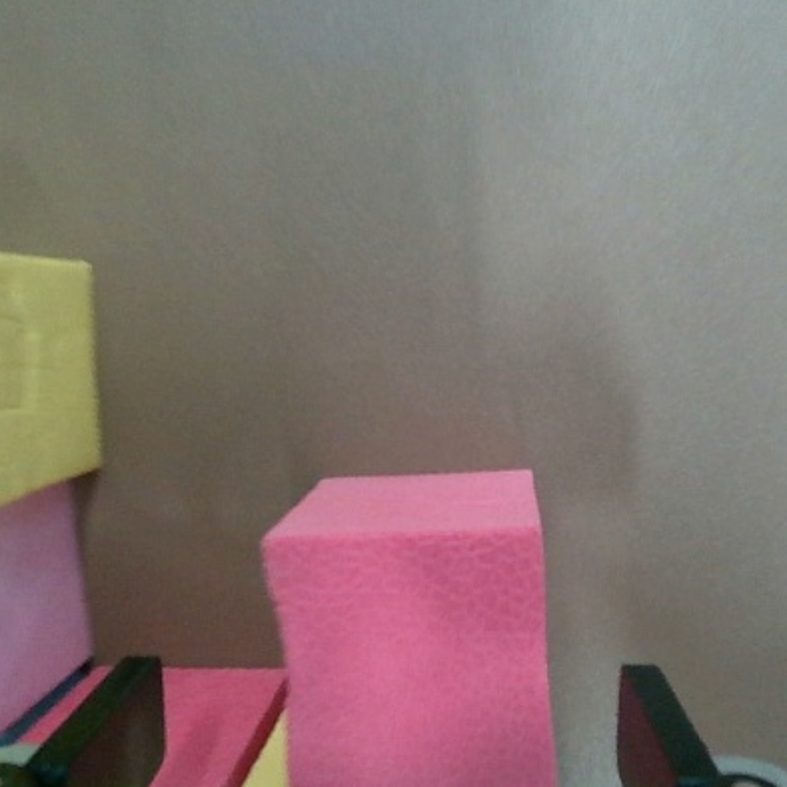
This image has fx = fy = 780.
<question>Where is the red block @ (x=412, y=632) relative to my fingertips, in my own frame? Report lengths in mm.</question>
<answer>right: 4; up: 17; back: 2</answer>
